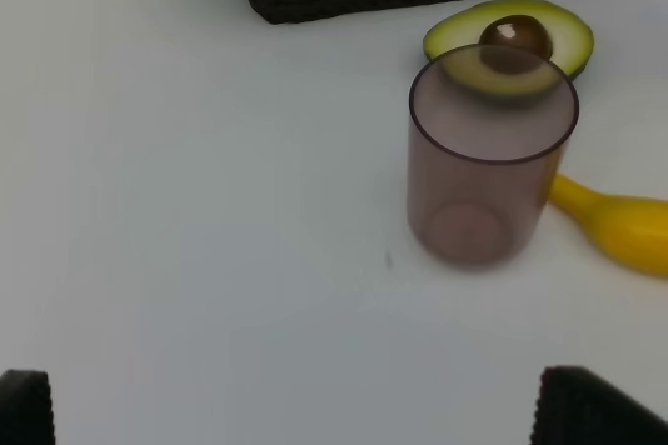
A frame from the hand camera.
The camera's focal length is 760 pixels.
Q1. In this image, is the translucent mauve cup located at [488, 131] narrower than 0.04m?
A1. Nope

